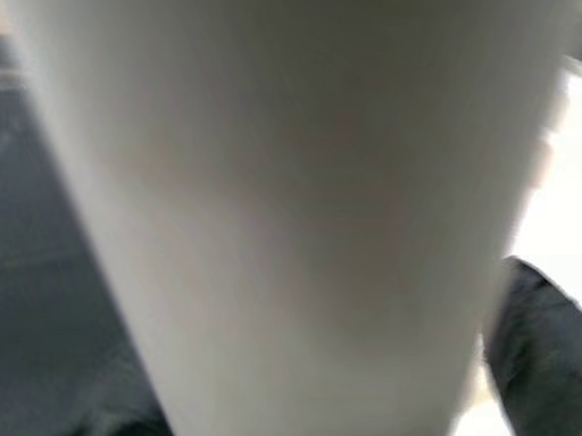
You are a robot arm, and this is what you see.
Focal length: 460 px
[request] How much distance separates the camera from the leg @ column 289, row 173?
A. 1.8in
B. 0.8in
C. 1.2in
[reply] A.
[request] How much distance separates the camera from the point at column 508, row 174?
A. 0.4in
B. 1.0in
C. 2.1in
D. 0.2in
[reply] C.
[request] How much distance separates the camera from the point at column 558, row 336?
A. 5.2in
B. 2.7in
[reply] B.
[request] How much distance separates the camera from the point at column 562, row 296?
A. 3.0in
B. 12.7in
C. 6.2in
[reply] A.
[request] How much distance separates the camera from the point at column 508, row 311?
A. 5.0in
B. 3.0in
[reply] B.
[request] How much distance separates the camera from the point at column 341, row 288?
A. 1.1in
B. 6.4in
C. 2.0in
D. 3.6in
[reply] C.
